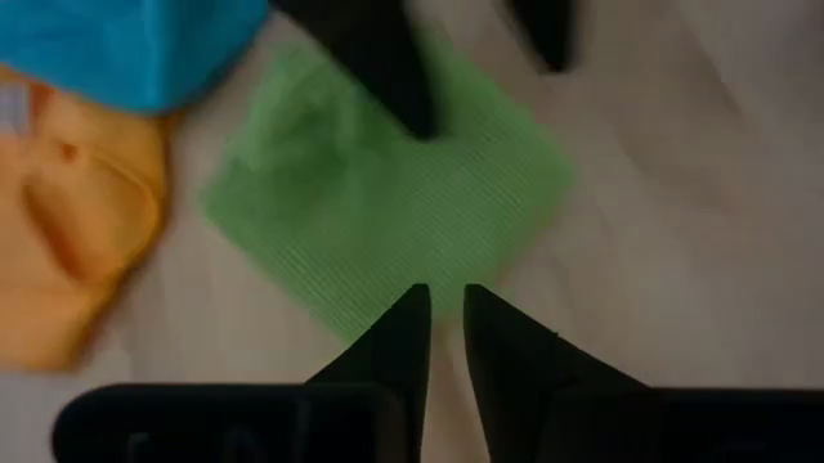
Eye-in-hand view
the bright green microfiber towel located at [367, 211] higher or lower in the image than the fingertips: higher
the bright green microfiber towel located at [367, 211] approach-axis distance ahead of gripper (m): 0.074
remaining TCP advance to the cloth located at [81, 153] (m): 0.100
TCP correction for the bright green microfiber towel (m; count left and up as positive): (0.031, 0.004)
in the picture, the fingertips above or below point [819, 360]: above
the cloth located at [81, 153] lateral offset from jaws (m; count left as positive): 0.169
